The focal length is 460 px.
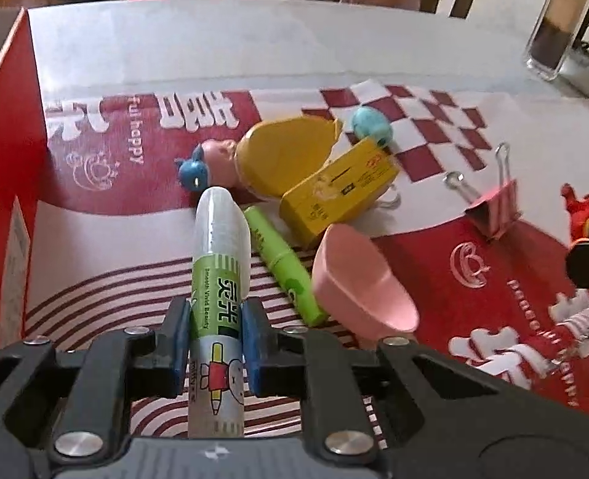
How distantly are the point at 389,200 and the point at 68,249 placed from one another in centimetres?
22.0

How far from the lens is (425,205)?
0.336 metres

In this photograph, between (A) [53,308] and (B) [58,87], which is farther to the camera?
(B) [58,87]

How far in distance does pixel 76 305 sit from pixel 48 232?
0.055m

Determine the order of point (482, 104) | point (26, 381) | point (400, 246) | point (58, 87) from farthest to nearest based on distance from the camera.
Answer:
point (482, 104)
point (58, 87)
point (400, 246)
point (26, 381)

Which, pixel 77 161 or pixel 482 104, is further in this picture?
pixel 482 104

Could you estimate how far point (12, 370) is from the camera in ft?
0.275

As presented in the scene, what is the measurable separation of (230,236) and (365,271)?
0.109 m

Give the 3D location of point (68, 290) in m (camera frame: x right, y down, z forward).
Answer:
(-0.120, 0.029, 0.227)

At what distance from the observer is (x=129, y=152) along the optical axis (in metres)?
0.303

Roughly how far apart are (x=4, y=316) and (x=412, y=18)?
2.035 ft

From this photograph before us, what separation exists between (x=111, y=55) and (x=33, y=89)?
161 mm

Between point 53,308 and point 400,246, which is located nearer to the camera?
point 53,308

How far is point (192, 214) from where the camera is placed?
28.1 centimetres

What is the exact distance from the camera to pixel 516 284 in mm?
303

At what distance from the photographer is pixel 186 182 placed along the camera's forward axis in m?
0.274

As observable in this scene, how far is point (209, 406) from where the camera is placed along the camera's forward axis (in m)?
0.130

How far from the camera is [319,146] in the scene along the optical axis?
0.301 m

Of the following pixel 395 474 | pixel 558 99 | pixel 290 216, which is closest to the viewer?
pixel 395 474

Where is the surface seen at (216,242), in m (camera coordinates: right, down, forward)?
(-0.029, 0.001, 0.171)

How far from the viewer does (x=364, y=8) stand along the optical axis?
56.9 centimetres

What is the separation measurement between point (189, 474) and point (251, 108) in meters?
0.340

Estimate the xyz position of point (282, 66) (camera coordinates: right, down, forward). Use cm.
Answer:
(-0.9, -16.4, 42.0)
